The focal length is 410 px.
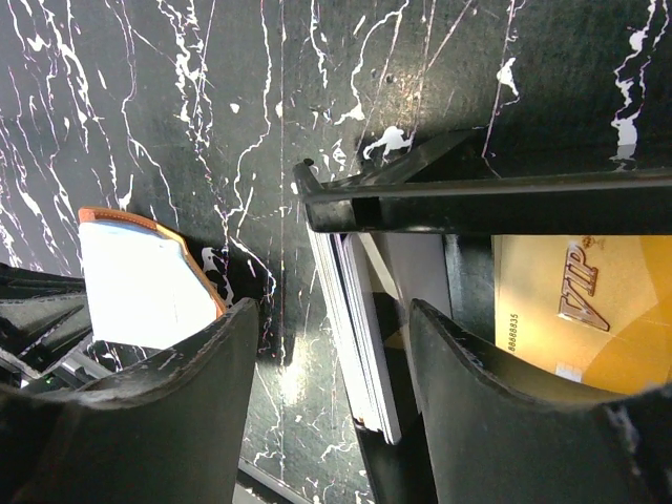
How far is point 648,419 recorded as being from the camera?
4.0 cm

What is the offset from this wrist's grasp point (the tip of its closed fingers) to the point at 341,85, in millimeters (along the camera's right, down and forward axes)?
(2, -88, 16)

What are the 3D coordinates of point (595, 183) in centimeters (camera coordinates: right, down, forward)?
(4.1, -1.2, 6.6)

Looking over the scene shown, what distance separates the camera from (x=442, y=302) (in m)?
0.168

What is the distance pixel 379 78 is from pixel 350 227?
8.8 centimetres

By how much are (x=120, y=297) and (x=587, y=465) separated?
285 millimetres

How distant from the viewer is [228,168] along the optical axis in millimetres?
216

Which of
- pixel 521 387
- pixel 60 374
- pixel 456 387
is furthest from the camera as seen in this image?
pixel 60 374

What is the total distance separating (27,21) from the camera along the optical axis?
25.0 centimetres

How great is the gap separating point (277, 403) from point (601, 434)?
264 millimetres

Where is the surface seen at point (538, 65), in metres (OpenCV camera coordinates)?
(0.063, -0.061, 0.129)

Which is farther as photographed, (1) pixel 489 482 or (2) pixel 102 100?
(2) pixel 102 100

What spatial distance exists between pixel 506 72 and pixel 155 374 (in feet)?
0.443

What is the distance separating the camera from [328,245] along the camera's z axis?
0.114 metres

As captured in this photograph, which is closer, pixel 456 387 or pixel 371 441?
pixel 456 387

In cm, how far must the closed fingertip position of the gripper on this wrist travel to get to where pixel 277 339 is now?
11.7

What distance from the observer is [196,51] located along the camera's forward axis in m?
0.194

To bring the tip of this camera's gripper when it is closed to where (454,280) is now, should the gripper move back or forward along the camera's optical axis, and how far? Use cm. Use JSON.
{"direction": "forward", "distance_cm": 2.0}

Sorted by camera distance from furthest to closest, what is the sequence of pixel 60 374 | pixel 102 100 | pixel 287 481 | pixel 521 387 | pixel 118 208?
1. pixel 60 374
2. pixel 287 481
3. pixel 118 208
4. pixel 102 100
5. pixel 521 387

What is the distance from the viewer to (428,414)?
12.0 centimetres

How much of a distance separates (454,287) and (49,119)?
29.4cm

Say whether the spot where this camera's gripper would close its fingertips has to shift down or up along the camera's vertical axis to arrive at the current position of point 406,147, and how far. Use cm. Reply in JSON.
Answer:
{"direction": "up", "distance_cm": 6.2}

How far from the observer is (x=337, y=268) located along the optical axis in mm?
118

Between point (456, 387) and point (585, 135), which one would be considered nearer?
point (456, 387)

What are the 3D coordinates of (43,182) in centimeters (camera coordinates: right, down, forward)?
(-23.7, -5.9, 32.4)

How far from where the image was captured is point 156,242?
0.847ft

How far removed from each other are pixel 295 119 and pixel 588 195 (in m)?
0.141
